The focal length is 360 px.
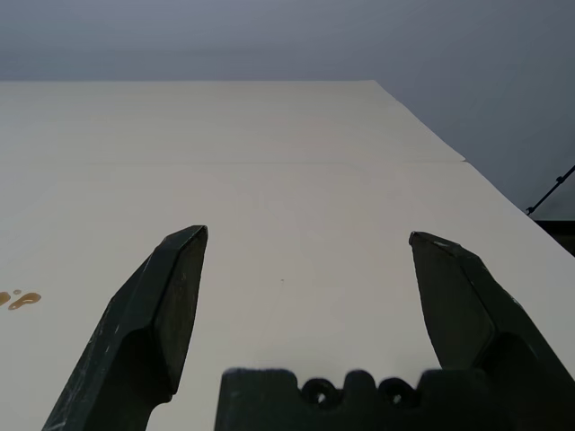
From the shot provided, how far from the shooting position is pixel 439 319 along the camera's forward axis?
3.98 inches

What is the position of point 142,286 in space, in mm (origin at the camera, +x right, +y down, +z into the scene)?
(-32, 16, 80)

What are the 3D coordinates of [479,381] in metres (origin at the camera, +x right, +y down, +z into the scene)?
(0.035, 0.030, 0.063)

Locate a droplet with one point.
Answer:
[32,297]

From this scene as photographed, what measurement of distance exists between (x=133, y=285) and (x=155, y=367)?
0.063ft

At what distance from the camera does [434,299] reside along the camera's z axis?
10.5cm

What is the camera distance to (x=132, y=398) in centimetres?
7.0

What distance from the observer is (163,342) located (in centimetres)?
7.8

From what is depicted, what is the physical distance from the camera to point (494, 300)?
83 mm

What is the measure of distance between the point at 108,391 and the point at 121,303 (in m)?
0.020

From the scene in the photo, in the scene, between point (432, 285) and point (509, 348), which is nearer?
point (509, 348)

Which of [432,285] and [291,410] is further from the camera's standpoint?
[432,285]

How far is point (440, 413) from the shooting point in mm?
59

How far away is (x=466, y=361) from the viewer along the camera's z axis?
0.280 ft

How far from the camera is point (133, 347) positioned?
71 millimetres
